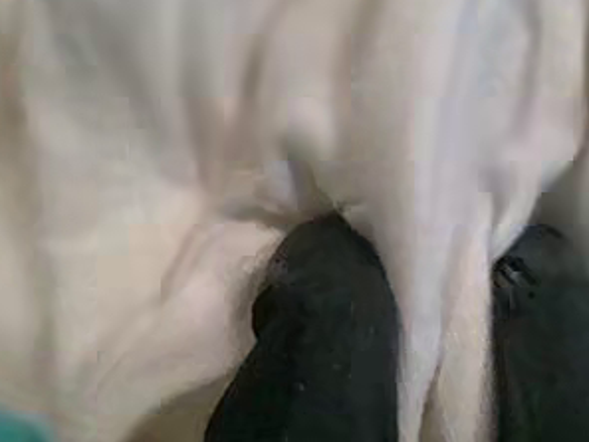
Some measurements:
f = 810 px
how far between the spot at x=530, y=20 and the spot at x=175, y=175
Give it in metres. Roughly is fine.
approx. 0.05 m
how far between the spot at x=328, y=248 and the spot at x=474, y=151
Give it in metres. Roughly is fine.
approx. 0.02 m
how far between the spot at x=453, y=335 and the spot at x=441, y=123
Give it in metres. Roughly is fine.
approx. 0.02 m
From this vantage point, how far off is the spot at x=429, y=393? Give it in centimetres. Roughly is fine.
approx. 7 cm
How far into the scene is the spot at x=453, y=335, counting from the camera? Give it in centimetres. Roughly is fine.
approx. 7 cm
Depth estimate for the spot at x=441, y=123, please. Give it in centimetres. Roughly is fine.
approx. 8 cm
